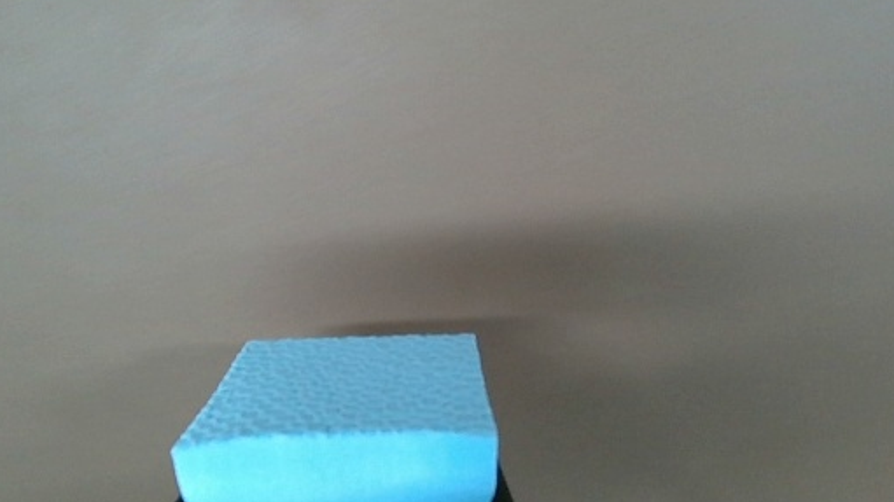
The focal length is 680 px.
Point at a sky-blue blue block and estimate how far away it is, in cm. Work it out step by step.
Position in the image: (335, 467)
Edges: (185, 500), (491, 492)
Size in the image = √((491 − 185)² + (500 − 492)²) = 306 px
Physical size ≈ 5.3 cm
Distance = focal length × physical size / size in the image = 680 × 5.3 / 306 = 11.8 cm
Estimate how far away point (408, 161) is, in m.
0.227
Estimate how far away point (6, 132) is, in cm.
22.3
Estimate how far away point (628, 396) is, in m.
0.238
